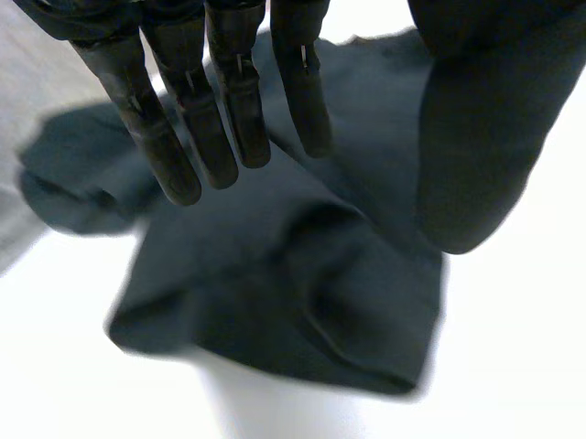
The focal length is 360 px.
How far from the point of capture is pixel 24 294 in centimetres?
26.5

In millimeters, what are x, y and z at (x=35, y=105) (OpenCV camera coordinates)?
(-450, -204, 620)

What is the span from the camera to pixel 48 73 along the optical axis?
61.4cm

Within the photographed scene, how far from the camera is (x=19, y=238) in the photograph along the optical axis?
31.8cm

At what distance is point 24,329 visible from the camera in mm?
240

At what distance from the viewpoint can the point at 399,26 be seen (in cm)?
45.4

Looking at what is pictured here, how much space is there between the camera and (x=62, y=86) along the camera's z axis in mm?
633

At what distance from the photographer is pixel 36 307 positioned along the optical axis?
0.252m

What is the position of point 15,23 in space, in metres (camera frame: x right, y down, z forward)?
(-0.440, -0.315, 0.565)

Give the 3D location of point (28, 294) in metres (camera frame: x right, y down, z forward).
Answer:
(-0.196, 0.053, 0.264)

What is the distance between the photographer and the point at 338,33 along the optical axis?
1.623ft

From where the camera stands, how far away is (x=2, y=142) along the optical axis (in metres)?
0.611
